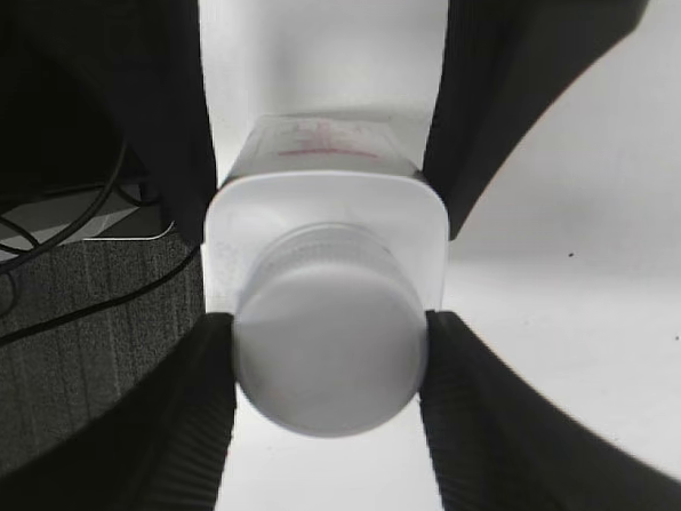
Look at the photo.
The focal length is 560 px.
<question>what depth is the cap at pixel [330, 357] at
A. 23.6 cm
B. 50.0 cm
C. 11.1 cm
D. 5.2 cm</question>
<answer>C. 11.1 cm</answer>
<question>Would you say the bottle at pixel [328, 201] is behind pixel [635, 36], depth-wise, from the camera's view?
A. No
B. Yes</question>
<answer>A. No</answer>
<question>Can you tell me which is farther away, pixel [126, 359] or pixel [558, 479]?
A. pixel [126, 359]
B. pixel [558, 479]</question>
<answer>A. pixel [126, 359]</answer>
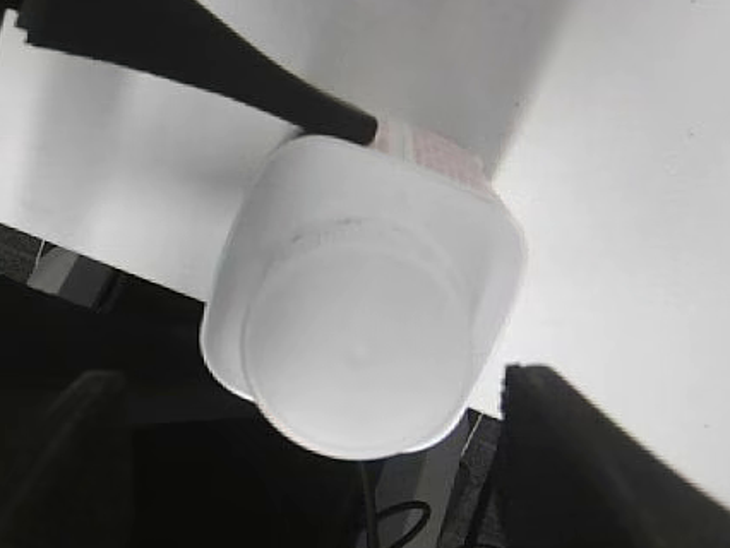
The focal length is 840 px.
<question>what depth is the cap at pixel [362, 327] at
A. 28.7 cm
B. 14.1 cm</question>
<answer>B. 14.1 cm</answer>
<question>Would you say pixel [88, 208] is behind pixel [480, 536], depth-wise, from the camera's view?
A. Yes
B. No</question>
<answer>B. No</answer>
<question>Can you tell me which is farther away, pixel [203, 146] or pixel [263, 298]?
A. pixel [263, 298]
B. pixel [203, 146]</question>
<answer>B. pixel [203, 146]</answer>
